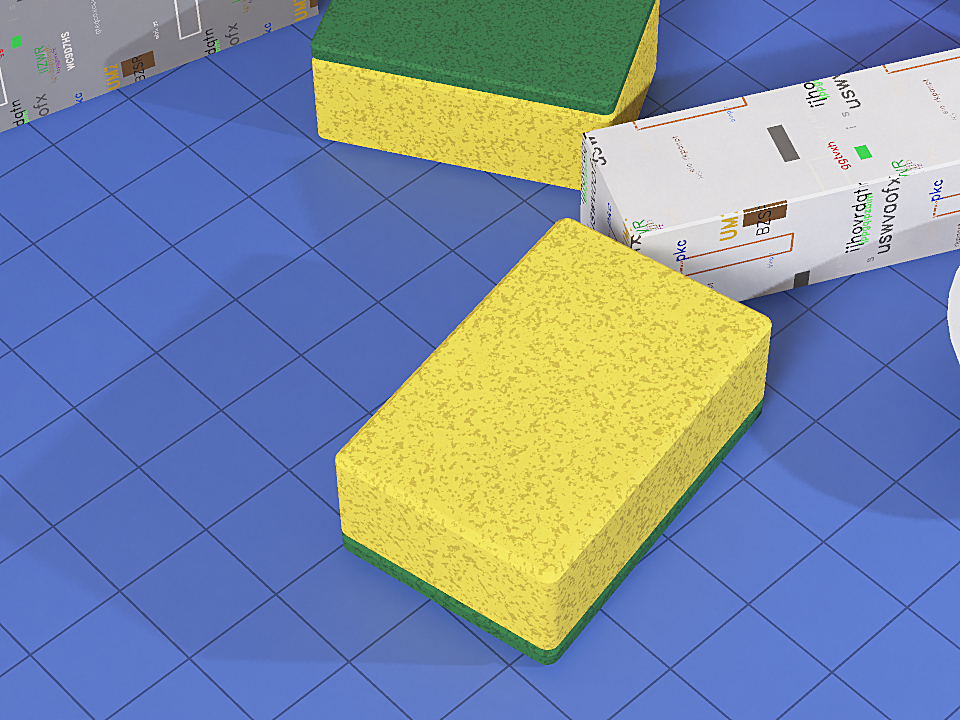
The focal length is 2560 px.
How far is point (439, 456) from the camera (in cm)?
65.8
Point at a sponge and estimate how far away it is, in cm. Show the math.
Position in the image: (553, 437)
Opposite edges: (419, 591), (680, 274)
Span in the image = sqrt((680 - 419)**2 + (591 - 274)**2) = 411 px
Actual span ~ 11.2 cm
Distance from the camera = focal length * actual span / span in the image = 2560 * 11.2 / 411 = 69.8 cm
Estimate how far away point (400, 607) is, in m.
0.676
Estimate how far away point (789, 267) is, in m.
0.738
